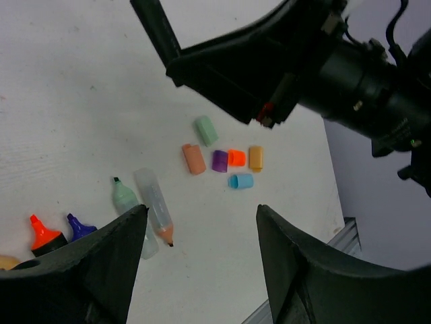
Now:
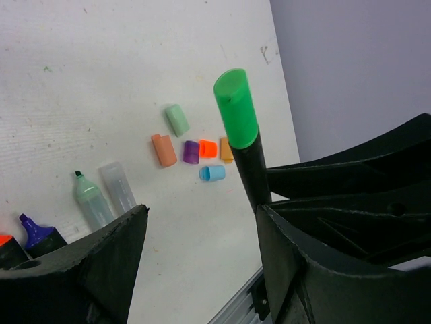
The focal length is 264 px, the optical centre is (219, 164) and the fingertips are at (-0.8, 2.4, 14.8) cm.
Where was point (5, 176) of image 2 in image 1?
[56, 180]
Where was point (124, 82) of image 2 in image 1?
[158, 97]
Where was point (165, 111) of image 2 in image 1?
[195, 122]
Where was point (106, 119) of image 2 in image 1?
[142, 131]
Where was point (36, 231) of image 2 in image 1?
[79, 229]
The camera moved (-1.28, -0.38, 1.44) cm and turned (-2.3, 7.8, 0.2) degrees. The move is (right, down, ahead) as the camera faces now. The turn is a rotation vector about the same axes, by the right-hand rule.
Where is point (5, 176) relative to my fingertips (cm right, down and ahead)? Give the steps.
Same point in image 1: (56, 180)
Lens distortion: small
With the camera's turn undone = (56, 180) rotated by (2.3, -7.8, -0.2) degrees = (2, 171)
Parallax in y = 171 - 176 = -5 px, too small to triangulate
Depth by eye ~ 22.5 cm
Right of the camera ~ -18.6 cm
Down from the camera ~ 1.1 cm
From the fingertips = (right, down, depth) - fingertips = (-18.6, 1.1, 22.5) - (-0.8, 2.4, 14.8) = (-17.8, -1.3, 7.7) cm
Would the fingertips close on that exact spot? no
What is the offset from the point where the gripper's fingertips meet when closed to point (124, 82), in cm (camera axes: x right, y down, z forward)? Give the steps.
Same point in image 1: (158, 97)
Lens distortion: small
With the camera's turn undone = (158, 97) rotated by (2.3, -7.8, -0.2) degrees = (117, 83)
Parallax in x = 117 - 124 = -7 px, too small to triangulate
Depth by eye ~ 32.6 cm
Right of the camera ~ -11.9 cm
Down from the camera ~ -10.1 cm
From the fingertips = (right, down, depth) - fingertips = (-11.9, -10.1, 32.6) - (-0.8, 2.4, 14.8) = (-11.1, -12.5, 17.8) cm
Would the fingertips close on that exact spot? no
